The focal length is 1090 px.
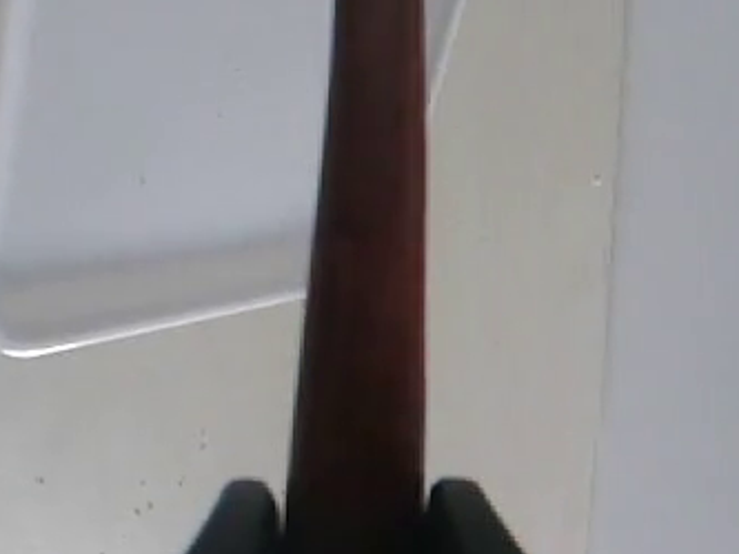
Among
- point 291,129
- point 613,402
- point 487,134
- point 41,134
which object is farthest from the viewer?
point 613,402

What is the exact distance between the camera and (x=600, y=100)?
0.551 m

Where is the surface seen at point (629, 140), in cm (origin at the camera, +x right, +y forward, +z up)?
(13.8, 58.4, 7.3)

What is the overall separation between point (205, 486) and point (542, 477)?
331 millimetres

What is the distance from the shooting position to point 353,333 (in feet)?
0.365

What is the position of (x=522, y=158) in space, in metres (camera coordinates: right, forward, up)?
(0.072, 0.517, 0.056)

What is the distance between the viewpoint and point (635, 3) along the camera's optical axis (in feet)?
1.734

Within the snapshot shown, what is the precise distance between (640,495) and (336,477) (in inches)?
27.00

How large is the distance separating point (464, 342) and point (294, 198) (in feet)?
0.596

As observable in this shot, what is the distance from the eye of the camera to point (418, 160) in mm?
119

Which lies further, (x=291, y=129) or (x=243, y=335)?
(x=243, y=335)

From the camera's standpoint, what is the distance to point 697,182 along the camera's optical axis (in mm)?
566

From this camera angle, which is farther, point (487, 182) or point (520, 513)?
point (520, 513)

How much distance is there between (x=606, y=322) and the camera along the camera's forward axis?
0.677m

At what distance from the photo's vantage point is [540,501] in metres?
0.724

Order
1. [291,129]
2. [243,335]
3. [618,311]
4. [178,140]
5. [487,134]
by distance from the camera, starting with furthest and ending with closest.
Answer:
[618,311], [487,134], [243,335], [291,129], [178,140]

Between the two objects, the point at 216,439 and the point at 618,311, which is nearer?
the point at 216,439

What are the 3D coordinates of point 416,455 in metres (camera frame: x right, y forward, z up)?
(0.005, 0.111, -0.018)

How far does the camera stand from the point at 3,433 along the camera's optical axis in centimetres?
34.0

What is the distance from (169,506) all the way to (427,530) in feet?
1.091

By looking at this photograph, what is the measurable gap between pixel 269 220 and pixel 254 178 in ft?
0.068

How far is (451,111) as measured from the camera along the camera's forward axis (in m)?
0.454

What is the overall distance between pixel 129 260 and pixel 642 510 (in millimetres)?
521
